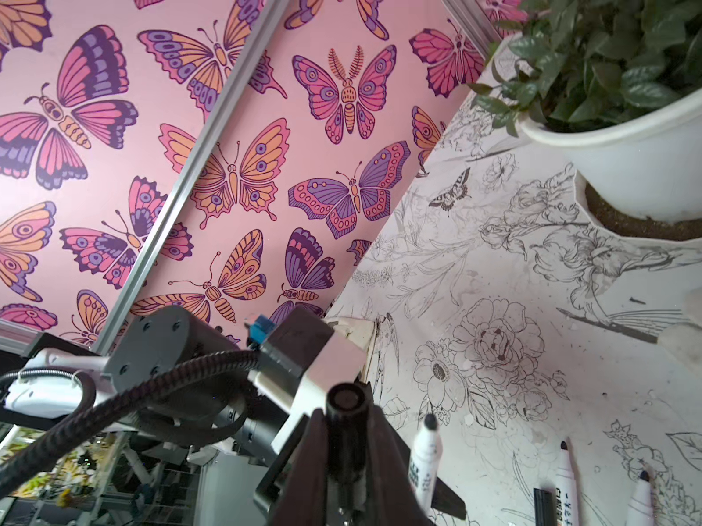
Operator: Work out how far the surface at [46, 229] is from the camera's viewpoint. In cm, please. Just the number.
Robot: 55.1
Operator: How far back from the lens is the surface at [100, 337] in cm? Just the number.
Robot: 63.7
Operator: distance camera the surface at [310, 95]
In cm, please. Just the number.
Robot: 58.6
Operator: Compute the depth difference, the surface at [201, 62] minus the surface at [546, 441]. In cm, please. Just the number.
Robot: 23.9
